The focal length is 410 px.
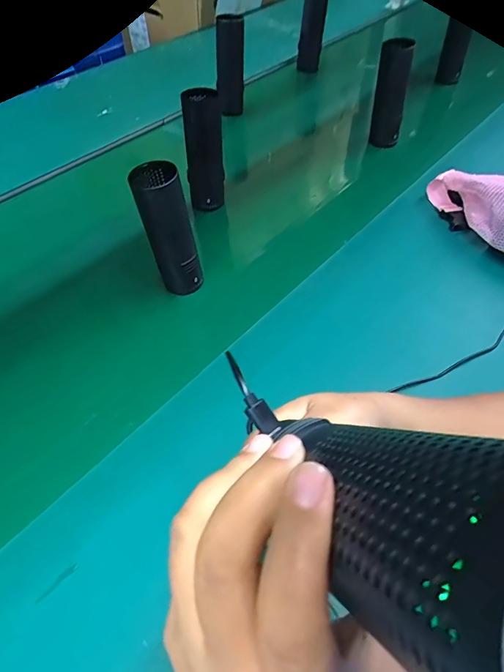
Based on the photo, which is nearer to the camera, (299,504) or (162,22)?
(299,504)

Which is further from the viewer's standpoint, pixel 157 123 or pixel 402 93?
pixel 157 123

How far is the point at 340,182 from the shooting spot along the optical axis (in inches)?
87.79

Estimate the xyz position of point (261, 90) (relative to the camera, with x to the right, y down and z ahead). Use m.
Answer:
(0.023, -0.628, 1.060)

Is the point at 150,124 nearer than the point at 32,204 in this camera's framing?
No

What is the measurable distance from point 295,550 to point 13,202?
0.81 meters

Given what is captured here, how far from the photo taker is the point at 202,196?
65.3cm

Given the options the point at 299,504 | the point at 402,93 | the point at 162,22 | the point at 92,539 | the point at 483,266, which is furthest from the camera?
the point at 162,22

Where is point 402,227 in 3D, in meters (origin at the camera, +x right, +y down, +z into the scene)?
(0.219, -0.158, 0.603)

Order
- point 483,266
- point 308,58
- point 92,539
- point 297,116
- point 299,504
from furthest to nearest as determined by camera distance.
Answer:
1. point 297,116
2. point 308,58
3. point 483,266
4. point 92,539
5. point 299,504

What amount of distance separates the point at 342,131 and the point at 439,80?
3.070 ft

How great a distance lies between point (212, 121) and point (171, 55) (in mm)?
601

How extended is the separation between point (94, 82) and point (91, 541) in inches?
39.18

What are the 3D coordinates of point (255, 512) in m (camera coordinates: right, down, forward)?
(0.001, 0.051, 0.120)

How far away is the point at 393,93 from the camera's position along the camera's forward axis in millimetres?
717

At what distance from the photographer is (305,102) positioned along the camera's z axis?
1.03 m

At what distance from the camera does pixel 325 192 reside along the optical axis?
230.1 centimetres

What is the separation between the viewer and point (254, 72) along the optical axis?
41.84 inches

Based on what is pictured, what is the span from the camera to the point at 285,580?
0.329 feet

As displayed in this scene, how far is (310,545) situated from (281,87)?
114.9 centimetres

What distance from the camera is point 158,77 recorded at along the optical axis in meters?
0.95

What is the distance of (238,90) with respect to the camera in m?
0.82
